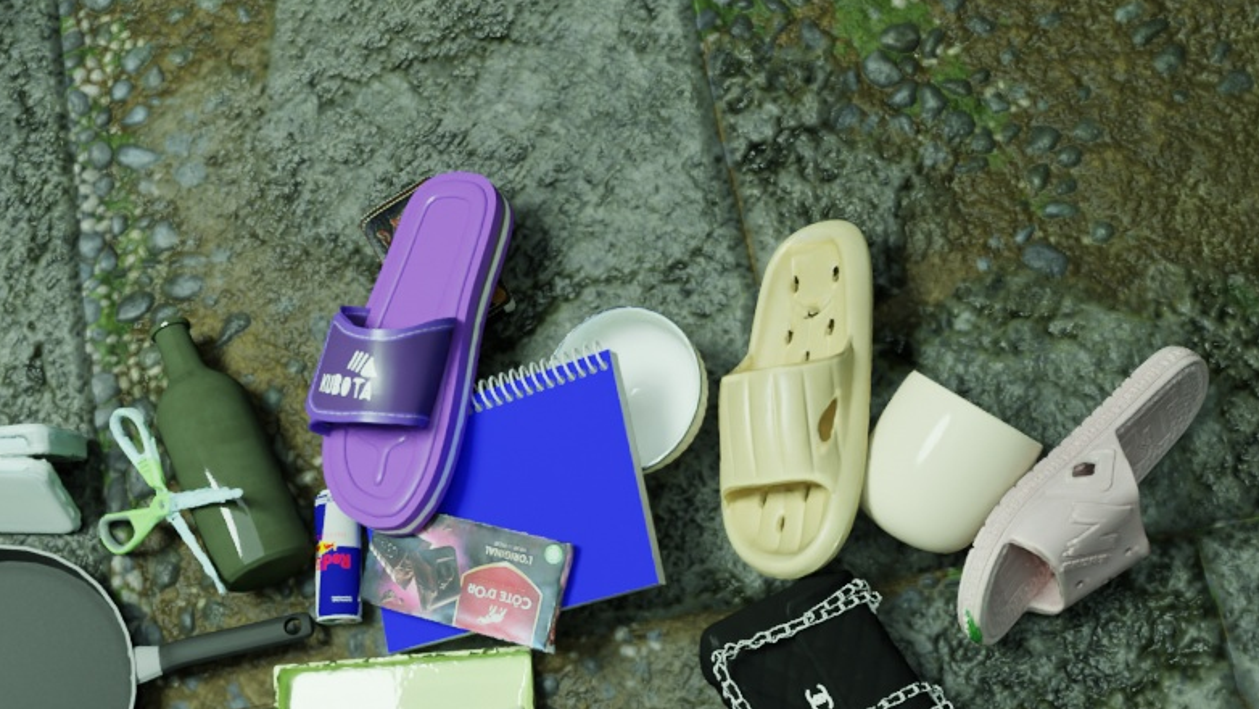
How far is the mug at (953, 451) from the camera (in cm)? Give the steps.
Edges: (872, 430), (997, 504)
Actual size across the view: about 9.6 cm
Apparent size = sqrt((997 - 872)^2 + (504 - 430)^2) = 145 px
Focal length: about 1480 px
Depth = focal length * actual size / apparent size = 1480 * 9.6 / 145 = 98.0 cm
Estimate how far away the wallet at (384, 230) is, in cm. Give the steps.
Edges: (406, 185), (499, 316)
Actual size across the view: about 11.9 cm
Apparent size = sqrt((499 - 406)^2 + (316 - 185)^2) = 161 px
Depth = focal length * actual size / apparent size = 1480 * 11.9 / 161 = 109.4 cm
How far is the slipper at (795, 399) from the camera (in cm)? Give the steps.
Edges: (804, 227), (790, 580)
Actual size across the view: about 23.8 cm
Apparent size = sqrt((804 - 790)^2 + (580 - 227)^2) = 353 px
Depth = focal length * actual size / apparent size = 1480 * 23.8 / 353 = 99.8 cm
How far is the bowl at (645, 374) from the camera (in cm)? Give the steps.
Edges: (585, 320), (691, 443)
Actual size across the view: about 11.3 cm
Apparent size = sqrt((691 - 585)^2 + (443 - 320)^2) = 162 px
Depth = focal length * actual size / apparent size = 1480 * 11.3 / 162 = 103.2 cm
